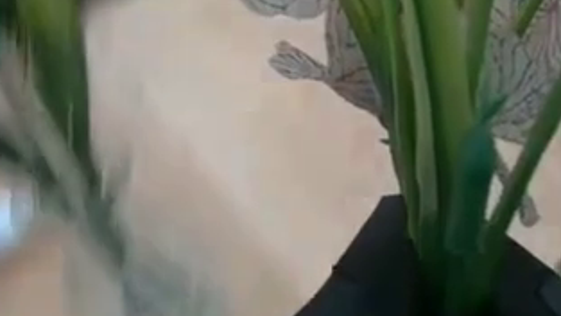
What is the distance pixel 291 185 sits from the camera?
42.0 cm

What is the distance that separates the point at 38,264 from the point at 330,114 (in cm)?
22.9

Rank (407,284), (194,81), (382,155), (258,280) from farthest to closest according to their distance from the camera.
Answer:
1. (194,81)
2. (382,155)
3. (258,280)
4. (407,284)

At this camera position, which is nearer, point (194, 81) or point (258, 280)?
point (258, 280)

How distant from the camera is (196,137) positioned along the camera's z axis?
477 mm

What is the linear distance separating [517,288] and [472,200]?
0.015m

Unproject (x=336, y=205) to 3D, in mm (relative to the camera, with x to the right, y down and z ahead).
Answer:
(39, 32, 398)

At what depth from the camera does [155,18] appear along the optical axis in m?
0.628

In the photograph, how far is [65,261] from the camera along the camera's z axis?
16.31 inches

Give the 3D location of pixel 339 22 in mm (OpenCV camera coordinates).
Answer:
(10, -24, 100)

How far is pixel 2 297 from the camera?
403 mm

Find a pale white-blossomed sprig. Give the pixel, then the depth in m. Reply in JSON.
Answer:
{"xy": [411, 11], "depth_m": 0.076}

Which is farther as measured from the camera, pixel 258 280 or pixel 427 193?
pixel 258 280

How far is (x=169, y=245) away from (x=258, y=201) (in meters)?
0.065

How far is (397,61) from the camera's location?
0.083 meters

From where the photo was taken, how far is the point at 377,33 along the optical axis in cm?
8.9

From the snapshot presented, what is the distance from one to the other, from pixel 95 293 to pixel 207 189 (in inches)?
3.86

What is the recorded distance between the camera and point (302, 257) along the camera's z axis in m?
0.374
